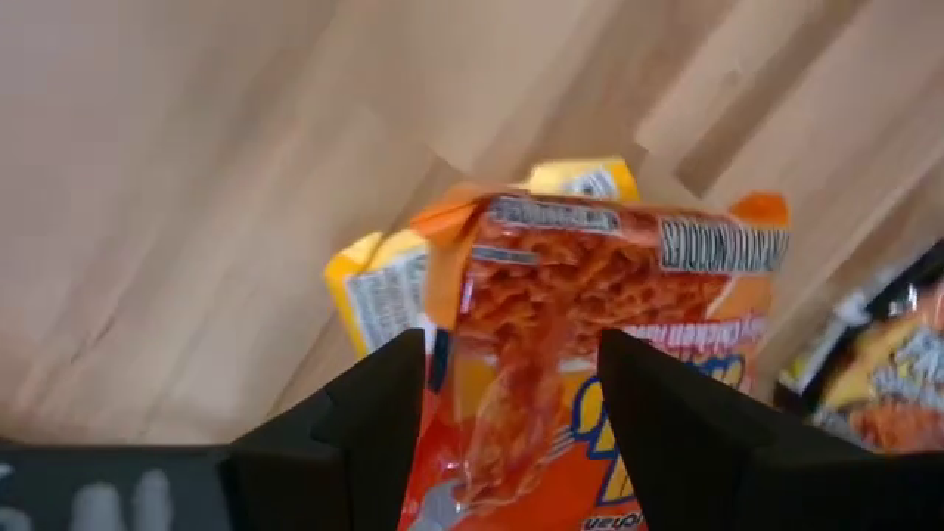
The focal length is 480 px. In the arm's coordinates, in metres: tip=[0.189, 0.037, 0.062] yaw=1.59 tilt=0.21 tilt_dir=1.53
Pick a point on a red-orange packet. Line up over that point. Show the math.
Red-orange packet: at (561, 309)
Where the gripper would land: (514, 343)
Gap right in the image ≈ 0.013 m
Gap up in the image ≈ 0.007 m
Image right, in the arm's axes = (cos(yaw), sin(yaw)) = (cos(1.59), sin(1.59)) = (-0.019, 1.000)
Image up, in the arm's axes = (-sin(yaw), cos(yaw)) = (-1.000, -0.019)
Move = gap right · image right + gap up · image up = 0.013 · (-0.019, 1.000) + 0.007 · (-1.000, -0.019) = (-0.007, 0.013) m
New position = tip + move = (0.189, 0.037) + (-0.007, 0.013) = (0.182, 0.050) m
Length of the move = √((-0.007)² + 0.013²) = 0.015 m
Lined up already (within 0.02 m)? 0.015 < 0.02, so yes
